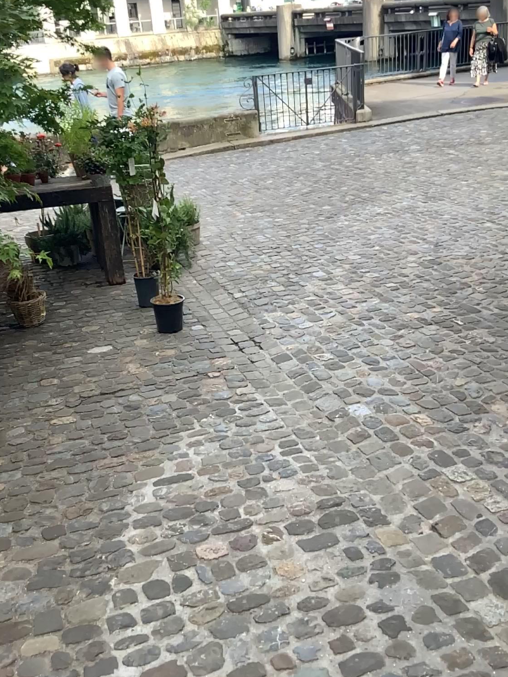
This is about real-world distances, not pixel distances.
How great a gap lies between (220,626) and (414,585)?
0.58 m

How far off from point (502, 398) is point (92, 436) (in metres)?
1.82

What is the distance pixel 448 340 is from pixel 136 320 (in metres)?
1.96

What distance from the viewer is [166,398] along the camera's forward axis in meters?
3.54

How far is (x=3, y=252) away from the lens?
2.73m

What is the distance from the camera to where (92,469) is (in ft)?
9.64

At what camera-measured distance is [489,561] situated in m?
2.24

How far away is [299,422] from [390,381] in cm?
57

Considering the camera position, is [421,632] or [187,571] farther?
[187,571]

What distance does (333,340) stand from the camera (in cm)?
402

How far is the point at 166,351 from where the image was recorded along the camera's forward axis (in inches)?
162

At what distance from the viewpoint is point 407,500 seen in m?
2.57

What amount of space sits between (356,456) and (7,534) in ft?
4.34

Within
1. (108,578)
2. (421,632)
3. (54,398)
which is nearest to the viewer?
(421,632)

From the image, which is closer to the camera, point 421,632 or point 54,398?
point 421,632

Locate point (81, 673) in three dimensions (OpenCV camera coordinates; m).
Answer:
(-0.46, 0.89, 1.96)

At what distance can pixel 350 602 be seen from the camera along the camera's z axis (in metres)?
2.13

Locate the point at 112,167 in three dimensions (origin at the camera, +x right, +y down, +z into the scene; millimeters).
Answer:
(-898, -1081, 4565)

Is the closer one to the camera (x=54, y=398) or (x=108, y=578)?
(x=108, y=578)

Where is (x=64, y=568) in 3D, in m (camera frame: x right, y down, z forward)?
(-0.61, 0.74, 2.37)

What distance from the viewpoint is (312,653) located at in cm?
196

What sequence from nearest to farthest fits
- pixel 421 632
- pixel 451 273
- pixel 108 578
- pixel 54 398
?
pixel 421 632, pixel 108 578, pixel 54 398, pixel 451 273

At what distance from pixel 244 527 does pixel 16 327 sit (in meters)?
2.61
